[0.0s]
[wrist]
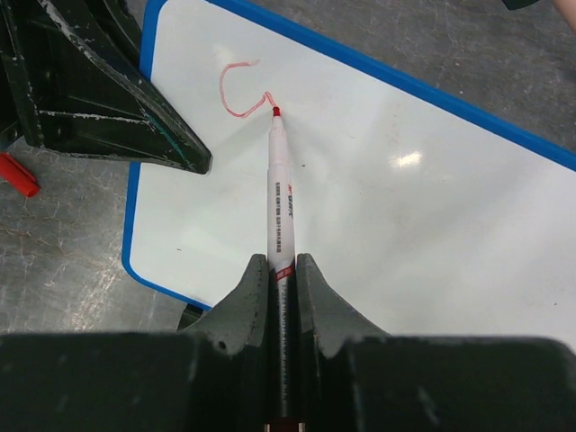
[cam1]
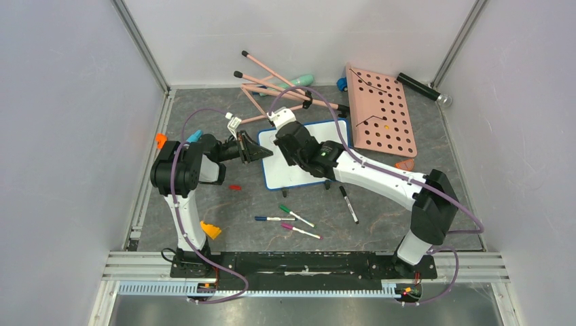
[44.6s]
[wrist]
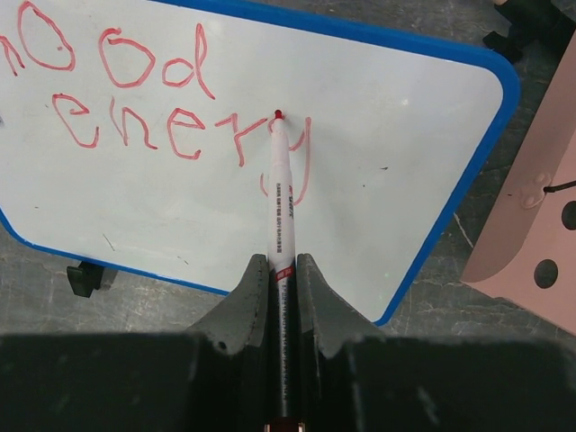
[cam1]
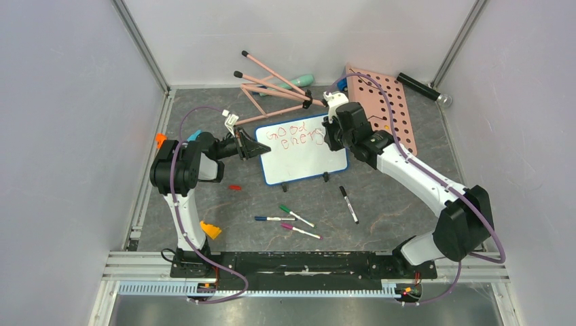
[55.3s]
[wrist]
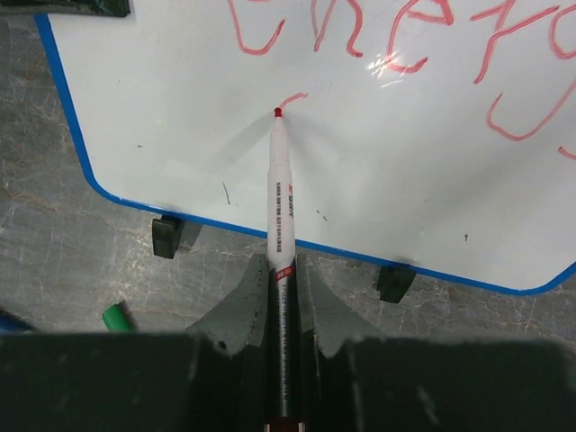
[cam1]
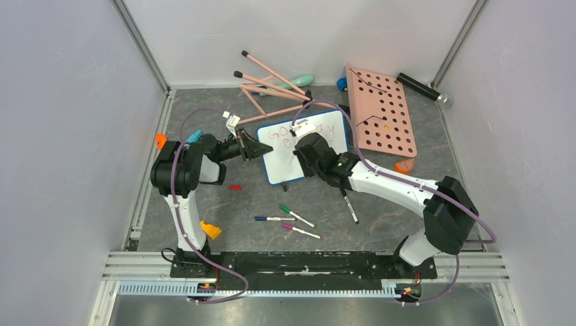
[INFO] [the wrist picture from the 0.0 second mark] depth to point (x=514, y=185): 18.3 cm
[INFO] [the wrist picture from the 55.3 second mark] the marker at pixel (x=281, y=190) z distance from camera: 15.3 cm
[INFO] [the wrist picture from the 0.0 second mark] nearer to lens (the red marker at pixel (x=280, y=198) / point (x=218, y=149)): the red marker at pixel (x=280, y=198)
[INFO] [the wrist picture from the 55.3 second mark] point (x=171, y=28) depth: 15.8 cm
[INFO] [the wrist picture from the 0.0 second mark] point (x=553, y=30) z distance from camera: 36.5 cm
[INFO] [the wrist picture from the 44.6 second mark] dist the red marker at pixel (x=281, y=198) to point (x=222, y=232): 11.0 cm
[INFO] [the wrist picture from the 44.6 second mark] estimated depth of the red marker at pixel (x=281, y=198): 15.1 cm
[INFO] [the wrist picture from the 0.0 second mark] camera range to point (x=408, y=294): 24.2 cm
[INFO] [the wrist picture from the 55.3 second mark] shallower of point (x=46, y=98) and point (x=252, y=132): point (x=252, y=132)
